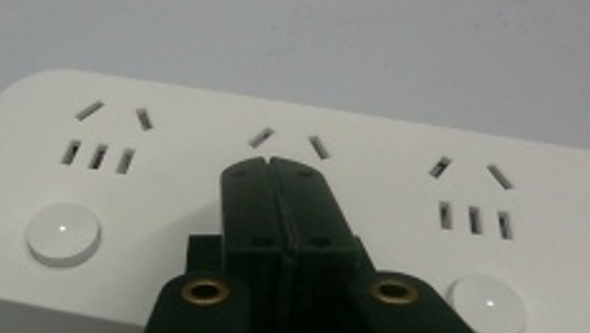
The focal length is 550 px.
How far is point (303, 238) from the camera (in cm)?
8.4
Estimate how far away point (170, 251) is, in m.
0.111
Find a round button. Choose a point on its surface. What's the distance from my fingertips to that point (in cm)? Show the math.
Where the fingertips would meet: at (276, 244), depth ≈ 11.2 cm
Round button: at (64, 228), depth ≈ 11.0 cm
Ahead = object depth - fingertip depth = 11.0 - 11.2 = -0.2 cm
Right of the fingertips ≈ -4.3 cm
Down from the fingertips ≈ -0.3 cm
Total distance = sqrt(ahead^2 + right^2 + down^2) = sqrt((-0.2)^2 + (-4.3)^2 + (-0.3)^2) = 4.3 cm
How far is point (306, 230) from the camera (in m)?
0.086
